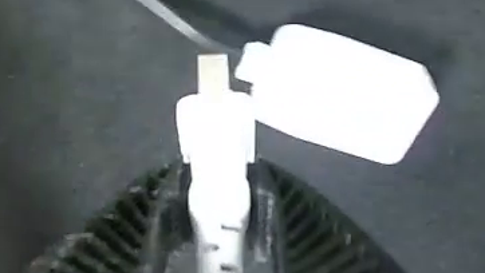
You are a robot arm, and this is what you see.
Where along the depth axis is the white two-prong plug, counting from the camera?
about 11.7 cm
check: width of the small white rounded outlet block < 6.6 cm? (Y/N)
Y
How long is the small white rounded outlet block from one end to the other?
about 5.9 cm
